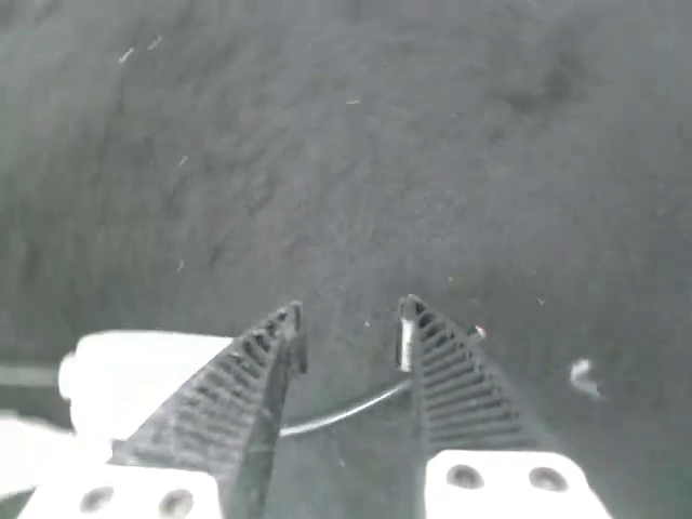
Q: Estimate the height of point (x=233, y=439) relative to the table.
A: 0.081 metres.
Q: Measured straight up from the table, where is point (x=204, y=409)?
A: 0.076 metres.
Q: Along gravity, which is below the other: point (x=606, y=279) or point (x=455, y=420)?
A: Point (x=606, y=279).
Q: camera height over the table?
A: 0.168 metres.
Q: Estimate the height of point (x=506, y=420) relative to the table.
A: 0.078 metres.
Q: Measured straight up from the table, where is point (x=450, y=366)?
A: 0.064 metres.
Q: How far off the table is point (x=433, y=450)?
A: 0.083 metres.
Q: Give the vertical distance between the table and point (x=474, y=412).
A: 0.076 metres.
